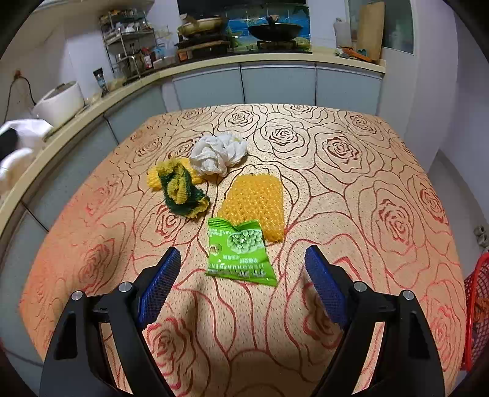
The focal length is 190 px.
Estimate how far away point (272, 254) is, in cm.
16.2
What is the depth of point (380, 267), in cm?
13.2
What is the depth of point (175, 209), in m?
0.193
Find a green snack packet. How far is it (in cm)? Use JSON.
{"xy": [238, 255], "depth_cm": 14.2}
